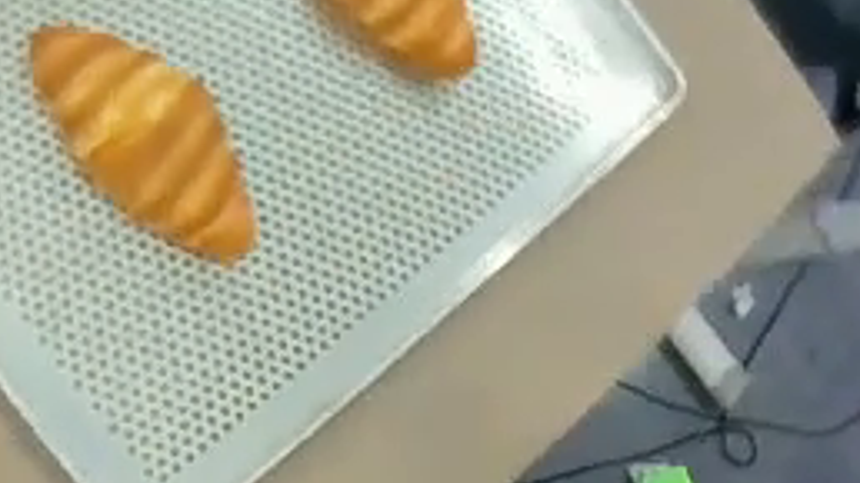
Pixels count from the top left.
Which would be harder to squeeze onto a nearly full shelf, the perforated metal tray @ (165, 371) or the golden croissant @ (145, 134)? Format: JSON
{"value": "the perforated metal tray"}

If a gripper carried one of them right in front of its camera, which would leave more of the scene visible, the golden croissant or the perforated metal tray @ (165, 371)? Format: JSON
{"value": "the golden croissant"}

